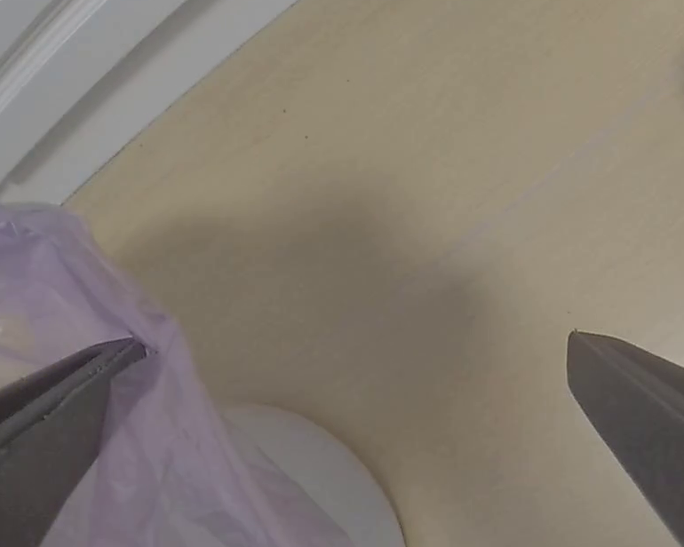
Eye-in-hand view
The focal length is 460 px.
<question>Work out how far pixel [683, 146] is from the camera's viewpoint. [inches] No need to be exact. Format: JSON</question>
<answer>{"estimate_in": 9}</answer>
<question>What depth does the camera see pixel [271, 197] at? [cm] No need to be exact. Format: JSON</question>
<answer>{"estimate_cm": 33}</answer>
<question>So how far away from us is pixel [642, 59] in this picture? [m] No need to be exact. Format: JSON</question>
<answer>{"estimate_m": 0.23}</answer>
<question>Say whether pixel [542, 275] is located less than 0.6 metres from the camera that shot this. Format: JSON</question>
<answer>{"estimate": true}</answer>
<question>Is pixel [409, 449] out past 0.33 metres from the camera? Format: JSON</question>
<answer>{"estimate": false}</answer>
